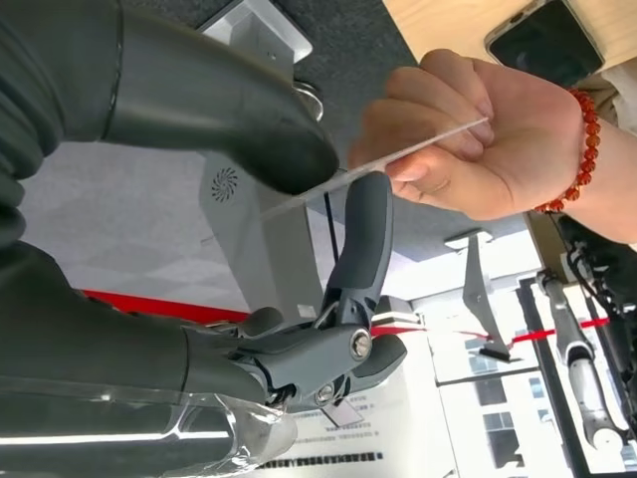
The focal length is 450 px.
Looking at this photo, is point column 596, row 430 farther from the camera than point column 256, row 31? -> yes
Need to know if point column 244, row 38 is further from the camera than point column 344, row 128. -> no
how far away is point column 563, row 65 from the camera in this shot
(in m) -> 0.43 m
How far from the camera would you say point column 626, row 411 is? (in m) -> 1.56 m
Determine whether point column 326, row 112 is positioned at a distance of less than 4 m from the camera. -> yes
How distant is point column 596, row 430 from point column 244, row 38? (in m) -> 1.69 m
